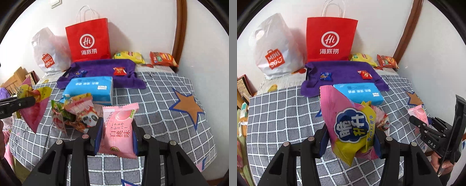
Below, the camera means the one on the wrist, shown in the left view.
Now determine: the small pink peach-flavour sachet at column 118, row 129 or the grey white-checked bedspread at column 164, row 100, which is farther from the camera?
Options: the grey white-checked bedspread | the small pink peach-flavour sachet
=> the grey white-checked bedspread
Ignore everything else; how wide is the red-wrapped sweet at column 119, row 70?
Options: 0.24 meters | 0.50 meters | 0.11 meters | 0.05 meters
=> 0.05 meters
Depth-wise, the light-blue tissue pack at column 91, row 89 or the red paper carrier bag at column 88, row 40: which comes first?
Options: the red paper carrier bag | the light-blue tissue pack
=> the light-blue tissue pack
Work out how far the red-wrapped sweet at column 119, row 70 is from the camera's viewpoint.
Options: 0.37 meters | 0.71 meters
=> 0.37 meters
